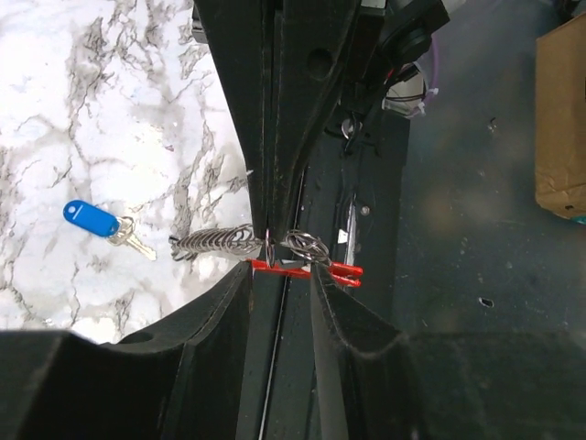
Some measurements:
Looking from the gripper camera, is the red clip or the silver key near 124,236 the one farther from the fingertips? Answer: The silver key
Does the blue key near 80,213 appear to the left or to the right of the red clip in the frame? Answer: Left
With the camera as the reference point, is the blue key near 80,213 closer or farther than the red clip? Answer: Farther
